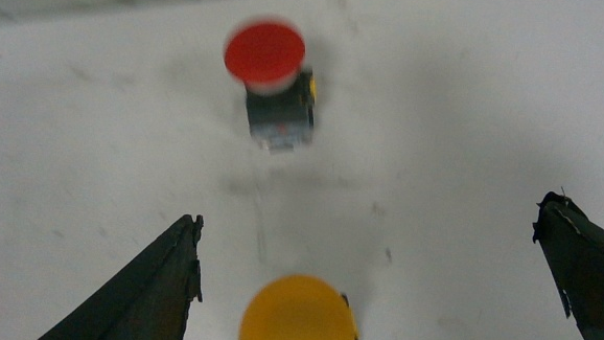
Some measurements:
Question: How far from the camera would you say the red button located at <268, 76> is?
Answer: about 17.6 cm

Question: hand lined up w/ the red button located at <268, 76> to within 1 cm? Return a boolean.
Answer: false

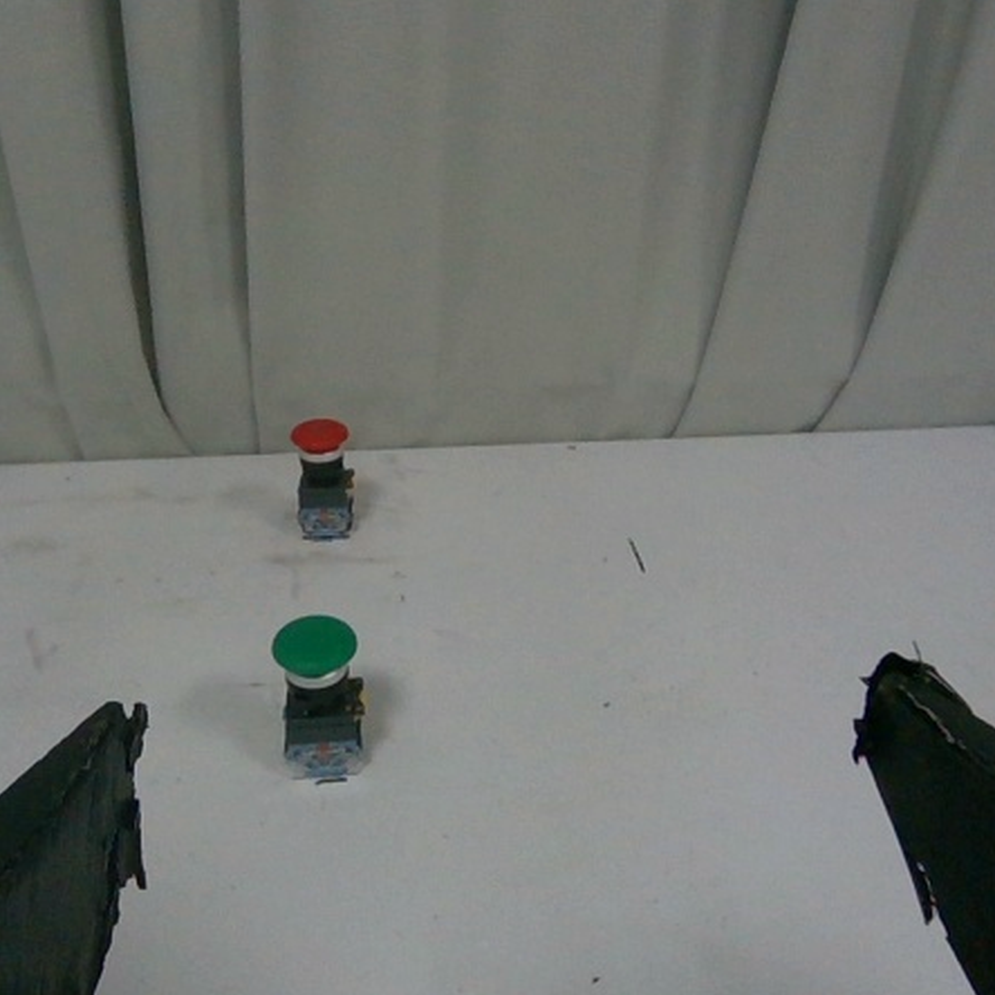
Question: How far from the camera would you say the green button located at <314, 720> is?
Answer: about 40.9 cm

